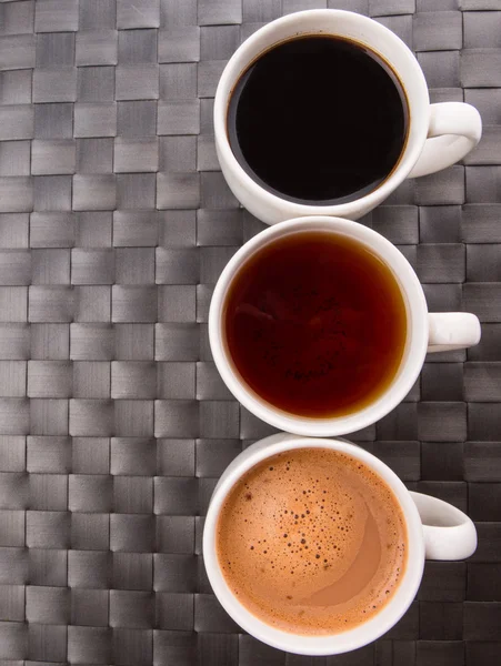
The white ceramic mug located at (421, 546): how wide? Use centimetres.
8.1 centimetres
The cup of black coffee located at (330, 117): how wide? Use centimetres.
8.1 centimetres
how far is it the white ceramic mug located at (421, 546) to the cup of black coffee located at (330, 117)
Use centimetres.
17.2 centimetres
